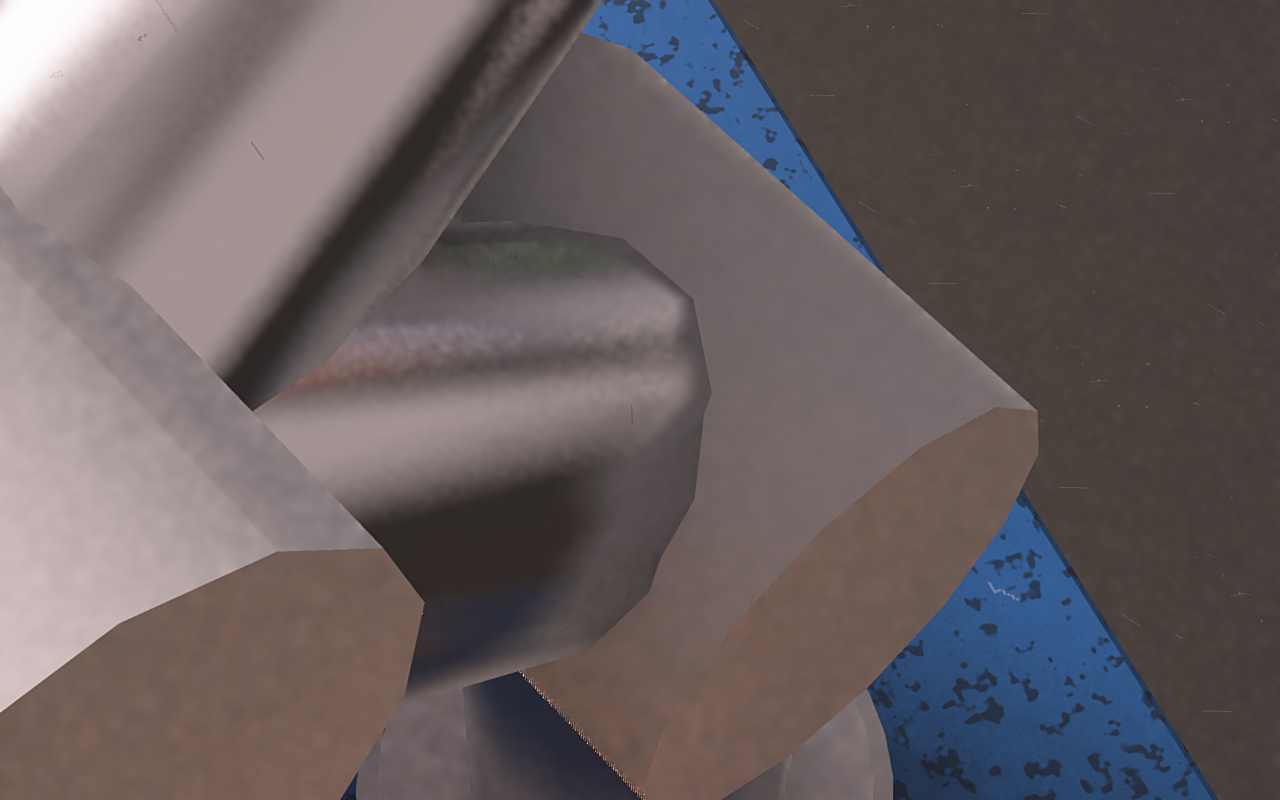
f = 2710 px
Estimate how far point (x=1117, y=27) lies from point (x=434, y=744) in the physical scene.
135 centimeters
Under 16 centimeters from the camera, point (x=240, y=70)? True or false?
false
From where the camera sits, does point (x=434, y=744) lie nearer than point (x=1217, y=590)? True or false?
true
